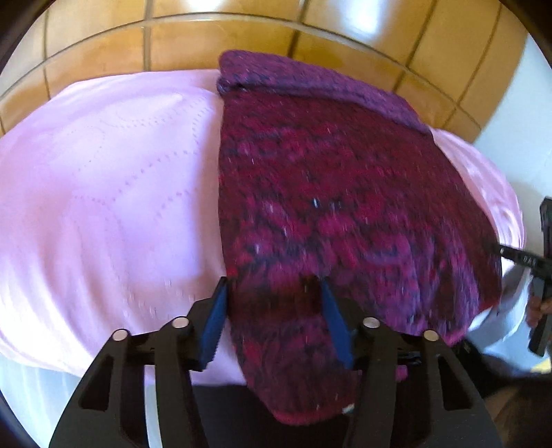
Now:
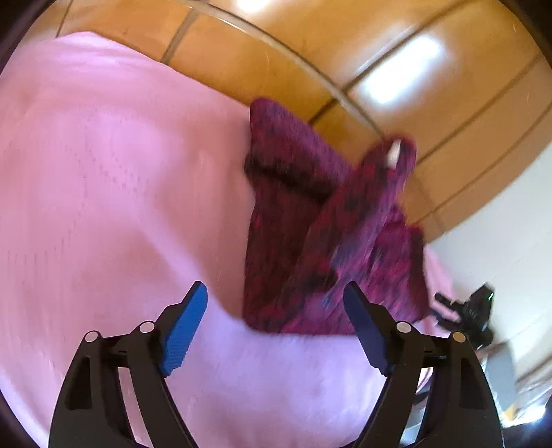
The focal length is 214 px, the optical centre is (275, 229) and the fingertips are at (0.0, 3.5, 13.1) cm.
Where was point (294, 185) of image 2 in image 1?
[271, 88]
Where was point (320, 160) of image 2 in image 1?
[286, 68]
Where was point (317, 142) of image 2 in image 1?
[281, 60]
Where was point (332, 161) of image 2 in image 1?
[299, 68]
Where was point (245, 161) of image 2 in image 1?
[216, 86]
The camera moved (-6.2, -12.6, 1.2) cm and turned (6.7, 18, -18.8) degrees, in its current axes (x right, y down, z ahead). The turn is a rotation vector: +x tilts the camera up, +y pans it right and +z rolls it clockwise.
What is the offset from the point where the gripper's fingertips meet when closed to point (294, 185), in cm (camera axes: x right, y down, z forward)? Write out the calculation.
Match in image 1: (271, 88)
Lens distortion: too large to triangulate
Estimated depth ≈ 24.4 cm
Right of the camera = (x − centre x) × depth / focal length = (294 − 275) × 24.4 / 214 = 2.2 cm
Down from the camera = (y − centre y) × depth / focal length = (185 − 229) × 24.4 / 214 = -5.0 cm
From the fingertips = (right, down, depth) − fingertips = (2.2, -5.0, 24.4) − (0.0, 3.5, 13.1) = (2.2, -8.5, 11.3) cm
If I closed now, would that point be between the fingertips? no
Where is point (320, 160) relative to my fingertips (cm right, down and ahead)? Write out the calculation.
Match in image 1: (286, 68)
Lens distortion: too large to triangulate
Estimated depth ≈ 28.6 cm
Right of the camera ≈ 6.3 cm
Down from the camera ≈ -9.8 cm
From the fingertips = (right, down, depth) − fingertips = (6.3, -9.8, 28.6) − (0.0, 3.5, 13.1) = (6.3, -13.3, 15.5) cm
If I closed now, would that point be between the fingertips? no
